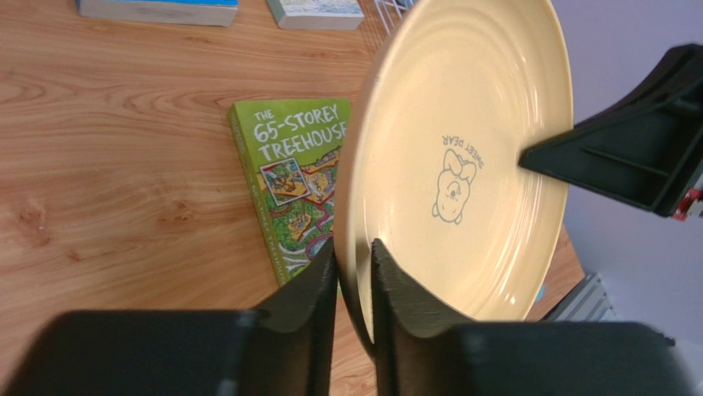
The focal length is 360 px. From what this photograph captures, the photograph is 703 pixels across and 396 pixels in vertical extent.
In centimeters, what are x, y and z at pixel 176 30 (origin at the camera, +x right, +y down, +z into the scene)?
(-17.1, -16.2, 33.6)

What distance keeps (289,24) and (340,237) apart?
379 mm

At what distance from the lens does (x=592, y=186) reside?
22.7 centimetres

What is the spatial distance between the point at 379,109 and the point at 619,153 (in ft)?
0.57

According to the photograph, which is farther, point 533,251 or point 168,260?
point 168,260

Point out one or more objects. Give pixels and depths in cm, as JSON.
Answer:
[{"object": "plate", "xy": [461, 165], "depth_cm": 19.2}]

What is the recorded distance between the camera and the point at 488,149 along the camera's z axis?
0.684 ft

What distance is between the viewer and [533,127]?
228mm

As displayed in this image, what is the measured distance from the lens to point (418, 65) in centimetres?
15.4

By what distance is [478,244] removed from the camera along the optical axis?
0.21 m

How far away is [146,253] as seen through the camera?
0.871 feet

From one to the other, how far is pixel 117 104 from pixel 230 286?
17.4 cm

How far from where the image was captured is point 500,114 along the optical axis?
0.685 feet

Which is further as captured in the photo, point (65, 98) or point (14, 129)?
point (65, 98)

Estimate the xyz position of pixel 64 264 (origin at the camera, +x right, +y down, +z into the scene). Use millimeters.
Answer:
(-195, 42, 235)

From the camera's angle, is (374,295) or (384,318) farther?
(374,295)

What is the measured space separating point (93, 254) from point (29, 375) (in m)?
0.27

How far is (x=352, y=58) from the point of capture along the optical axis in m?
0.48
